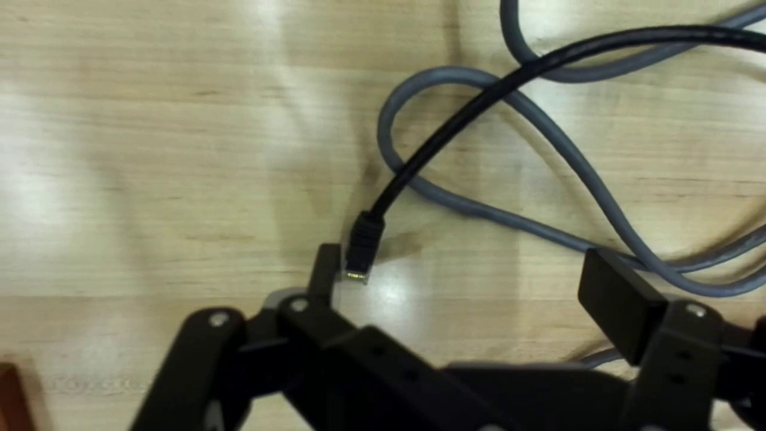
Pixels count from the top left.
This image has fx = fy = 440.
the black plug near (363, 242) - width: 1.2 centimetres
distance between the black plug near (363, 242) and the wooden table near (179, 149): 8.0 centimetres
